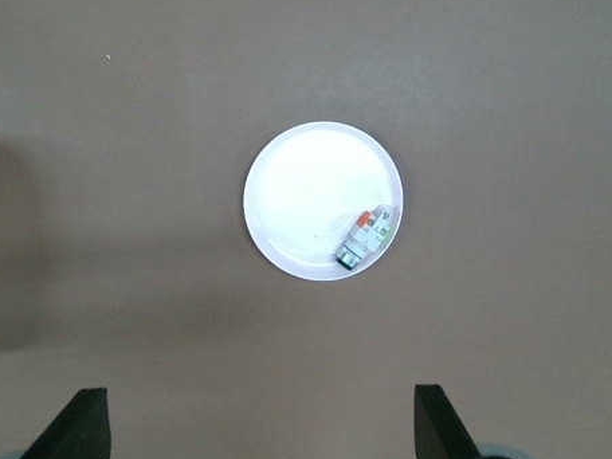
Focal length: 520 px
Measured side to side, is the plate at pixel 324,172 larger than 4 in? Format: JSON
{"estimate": true}
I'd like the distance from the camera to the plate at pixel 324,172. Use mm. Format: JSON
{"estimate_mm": 611}
